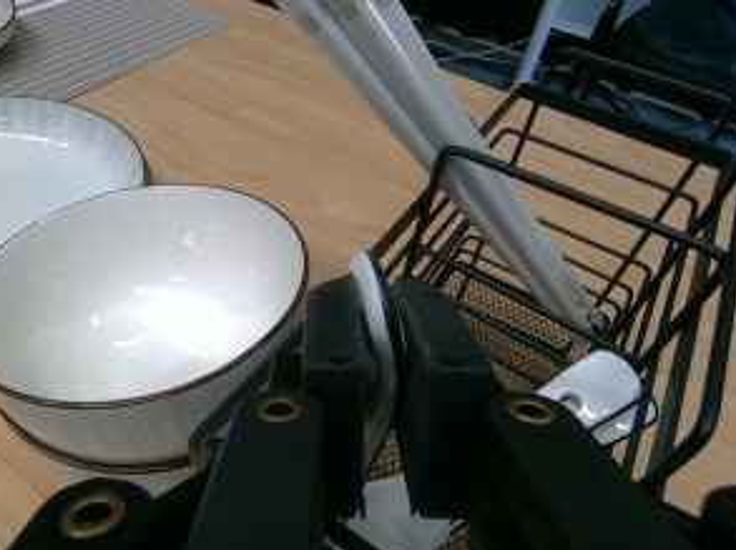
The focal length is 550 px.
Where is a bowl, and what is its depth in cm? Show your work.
Location: (131, 305)
Endpoints: (23, 428), (233, 191)
Size in pixels = √((233 - 23)² + (428 - 191)²) = 317 px
Real size ≈ 11.3 cm
Depth = focal length · real size / size in pixels = 550 · 11.3 / 317 = 19.6 cm
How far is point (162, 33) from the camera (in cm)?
51.4
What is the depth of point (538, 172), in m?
0.416
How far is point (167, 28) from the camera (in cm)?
52.0
